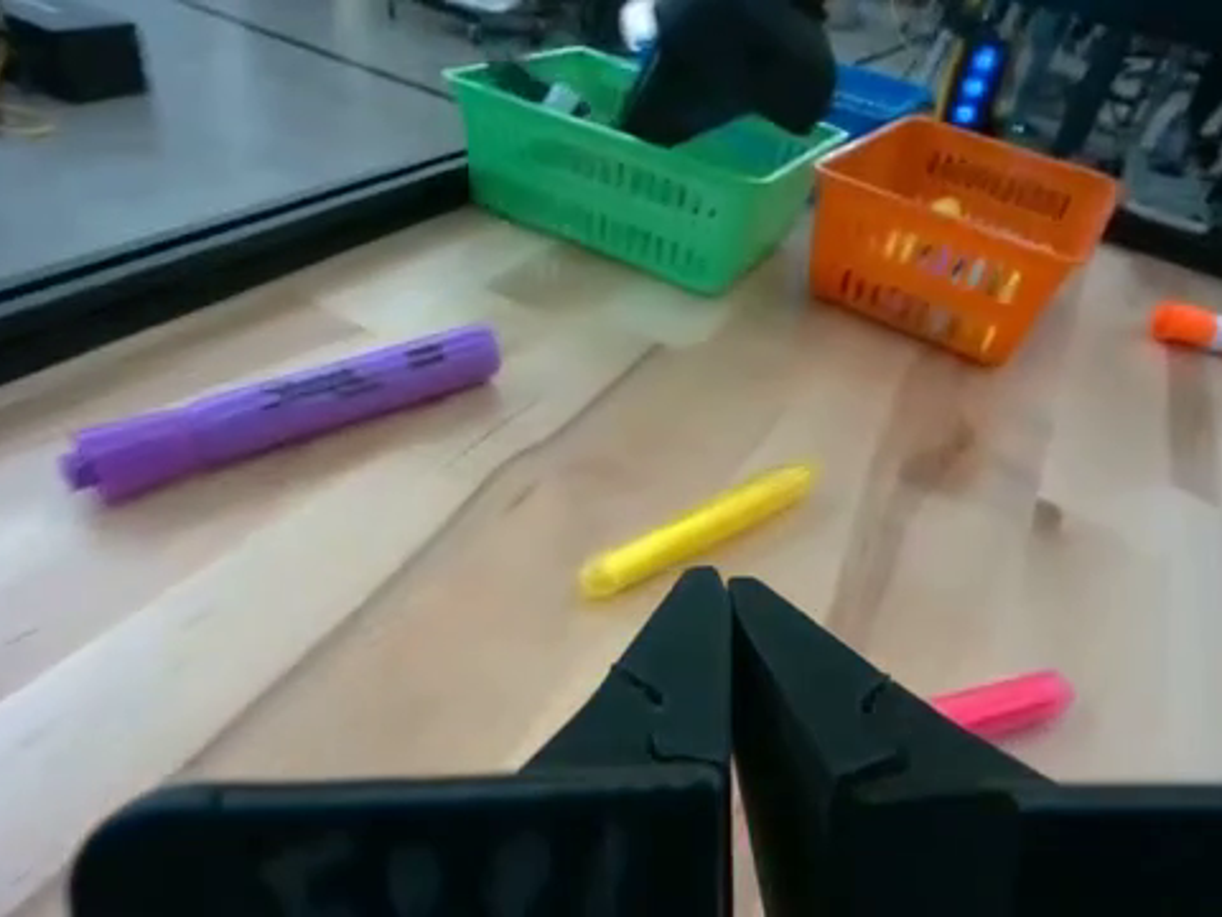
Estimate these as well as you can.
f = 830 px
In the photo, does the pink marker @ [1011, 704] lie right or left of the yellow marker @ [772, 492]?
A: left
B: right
B: right
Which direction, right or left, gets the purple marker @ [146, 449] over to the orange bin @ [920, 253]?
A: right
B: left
A: right
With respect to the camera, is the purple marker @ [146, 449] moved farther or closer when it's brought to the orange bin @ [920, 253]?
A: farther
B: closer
A: farther
